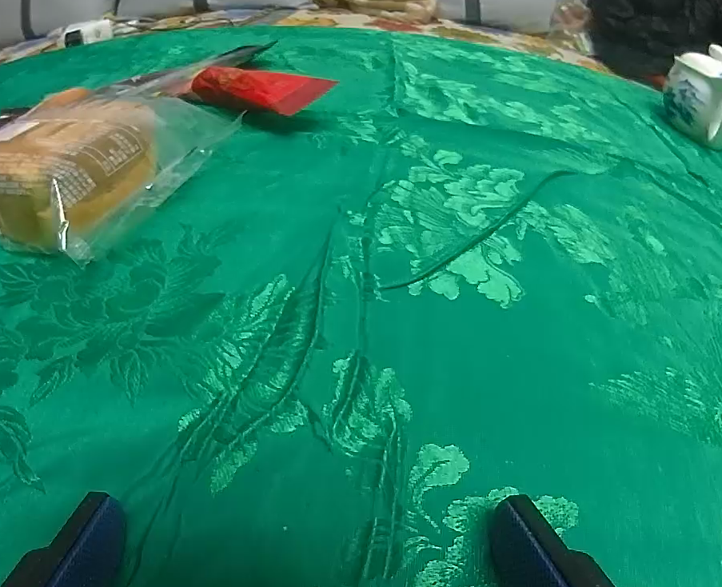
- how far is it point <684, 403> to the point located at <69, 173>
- Around 24.4 cm.
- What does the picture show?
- A table covered in a shiny green floral cloth holds a clear bag of what looks like bread, a red packet and a white pot with a blue design, with two dark gripper tips in the foreground.
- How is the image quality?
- Fairly clear but slightly soft and grainy.
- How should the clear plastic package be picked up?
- Grip it gently around the middle so the contents aren't crushed.
